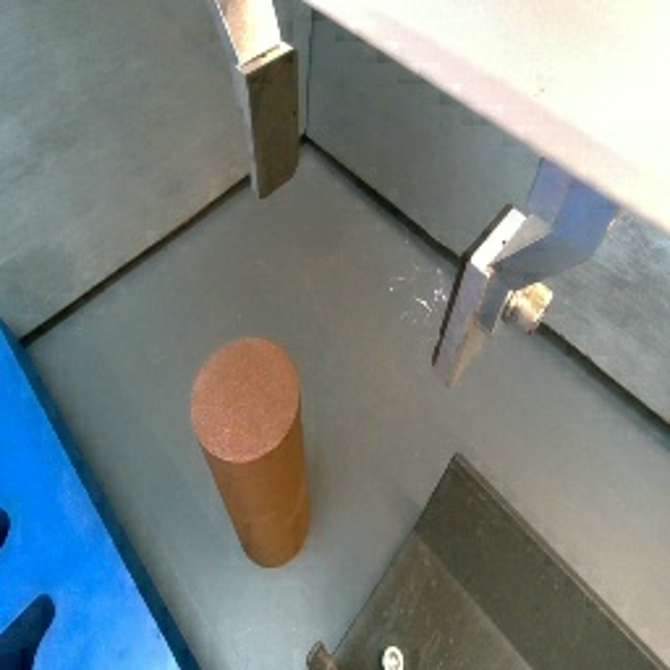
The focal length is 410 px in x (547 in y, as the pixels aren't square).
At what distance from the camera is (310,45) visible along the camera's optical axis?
1.216 ft

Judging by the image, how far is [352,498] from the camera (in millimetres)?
236

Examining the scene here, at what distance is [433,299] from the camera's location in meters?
0.305

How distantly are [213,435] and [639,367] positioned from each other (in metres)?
0.260

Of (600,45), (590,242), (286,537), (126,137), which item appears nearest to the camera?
(600,45)

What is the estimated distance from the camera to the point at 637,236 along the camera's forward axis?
0.247 metres

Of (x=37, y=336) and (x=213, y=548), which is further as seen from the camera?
(x=37, y=336)

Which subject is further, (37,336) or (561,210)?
(37,336)

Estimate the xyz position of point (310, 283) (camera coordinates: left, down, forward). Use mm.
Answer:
(13, -31, 312)

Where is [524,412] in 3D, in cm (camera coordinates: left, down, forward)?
(-12.7, 3.6, 26.2)

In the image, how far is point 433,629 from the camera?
0.652 ft

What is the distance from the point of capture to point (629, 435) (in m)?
0.254

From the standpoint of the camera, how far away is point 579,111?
6.3 cm

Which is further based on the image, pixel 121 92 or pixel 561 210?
pixel 121 92

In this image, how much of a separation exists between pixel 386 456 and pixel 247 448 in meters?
0.126

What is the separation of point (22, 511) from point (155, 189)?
0.661 feet

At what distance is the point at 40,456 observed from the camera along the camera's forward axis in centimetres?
19.3

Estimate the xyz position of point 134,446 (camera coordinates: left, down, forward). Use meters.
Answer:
(0.118, 0.050, 0.250)

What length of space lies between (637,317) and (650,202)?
0.786ft

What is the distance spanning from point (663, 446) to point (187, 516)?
289mm

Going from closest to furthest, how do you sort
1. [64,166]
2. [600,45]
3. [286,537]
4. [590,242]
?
[600,45] < [590,242] < [286,537] < [64,166]

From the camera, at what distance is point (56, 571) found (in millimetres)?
169

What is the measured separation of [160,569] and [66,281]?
0.173m
